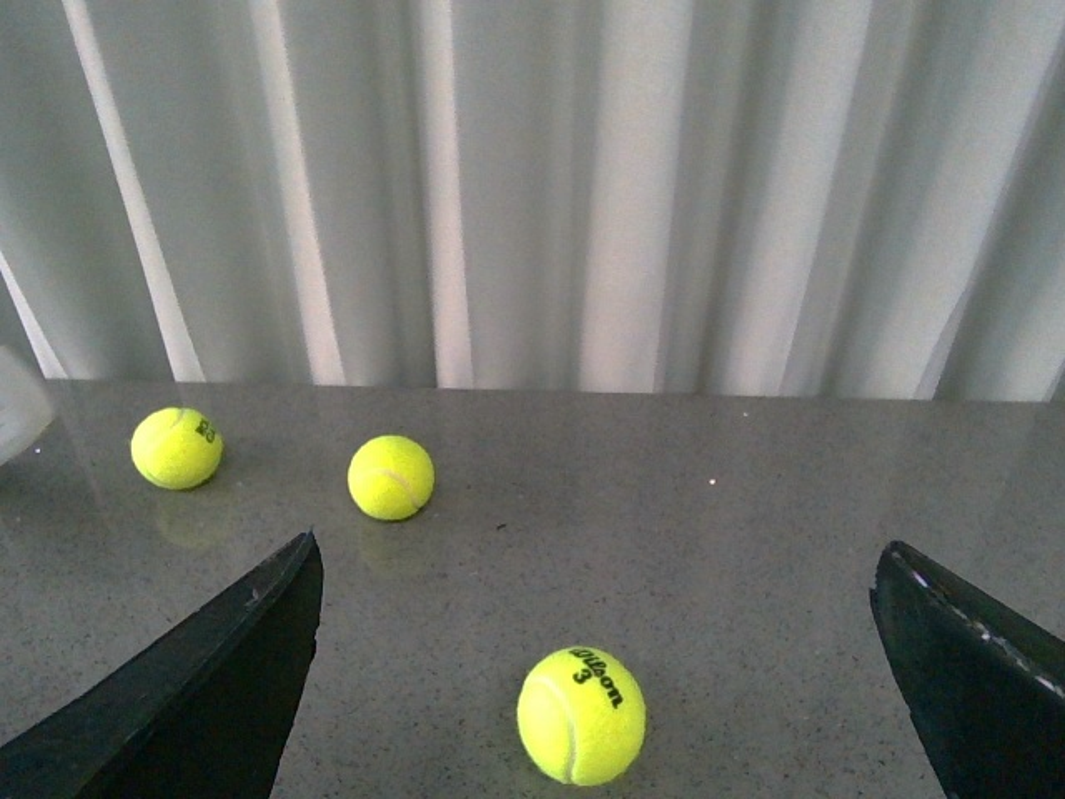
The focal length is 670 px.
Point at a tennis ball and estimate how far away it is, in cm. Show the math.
Location: (583, 714)
Endpoints: (518, 715), (644, 715)
Size in the image = 644 − 518 = 126 px
Real size ≈ 6.5 cm
Depth = focal length × real size ÷ size in the image = 670 × 6.5 ÷ 126 = 34.6 cm
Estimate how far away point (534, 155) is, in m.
0.623
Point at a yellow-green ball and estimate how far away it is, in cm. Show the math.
Location: (175, 448)
Endpoints: (176, 408), (176, 488)
Size in the image = 488 − 408 = 80 px
Real size ≈ 6.6 cm
Depth = focal length × real size ÷ size in the image = 670 × 6.6 ÷ 80 = 55.3 cm
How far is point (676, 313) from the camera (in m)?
0.708
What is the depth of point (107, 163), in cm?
62.7
